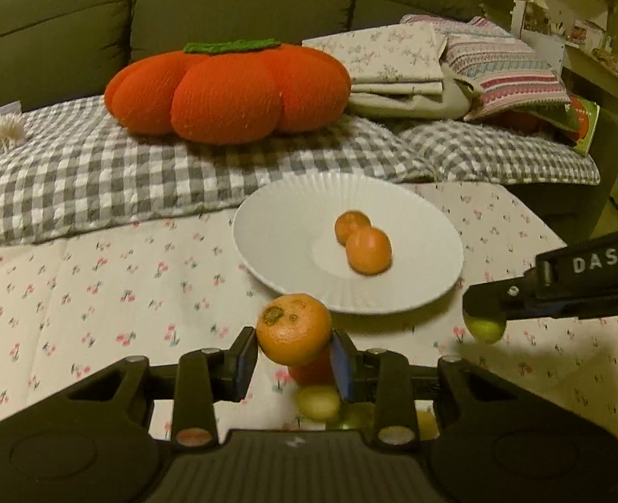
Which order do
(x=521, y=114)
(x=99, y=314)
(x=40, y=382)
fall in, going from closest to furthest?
(x=40, y=382) → (x=99, y=314) → (x=521, y=114)

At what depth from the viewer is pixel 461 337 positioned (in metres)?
0.27

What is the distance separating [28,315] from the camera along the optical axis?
0.24 metres

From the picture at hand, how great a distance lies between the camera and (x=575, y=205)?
0.67 metres

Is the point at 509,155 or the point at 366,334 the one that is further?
the point at 509,155

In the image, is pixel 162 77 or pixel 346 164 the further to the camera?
pixel 346 164

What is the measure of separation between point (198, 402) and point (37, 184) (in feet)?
1.32

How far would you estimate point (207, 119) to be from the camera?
0.34 meters

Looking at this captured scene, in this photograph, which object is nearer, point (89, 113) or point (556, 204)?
point (89, 113)

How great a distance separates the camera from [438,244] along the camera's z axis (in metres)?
0.32

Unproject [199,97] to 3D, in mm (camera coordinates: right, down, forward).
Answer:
(-117, -167, 334)

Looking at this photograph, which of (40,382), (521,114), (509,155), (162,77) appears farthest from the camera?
(521,114)

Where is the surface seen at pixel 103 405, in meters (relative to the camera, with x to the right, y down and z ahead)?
(-0.046, 0.035, 0.062)

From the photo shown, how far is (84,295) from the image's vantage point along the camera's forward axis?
0.27 metres

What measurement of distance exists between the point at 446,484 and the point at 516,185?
0.63 m

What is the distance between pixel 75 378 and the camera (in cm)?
20.3

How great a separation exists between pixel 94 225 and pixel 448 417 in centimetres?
37.9

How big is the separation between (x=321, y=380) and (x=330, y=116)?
0.33m

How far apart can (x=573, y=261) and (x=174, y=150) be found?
40.6cm

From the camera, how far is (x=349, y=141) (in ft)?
1.52

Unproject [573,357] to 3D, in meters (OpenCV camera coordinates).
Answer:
(0.253, 0.099, 0.244)

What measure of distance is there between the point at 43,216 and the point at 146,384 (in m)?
0.35

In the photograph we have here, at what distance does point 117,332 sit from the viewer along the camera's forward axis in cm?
24.3
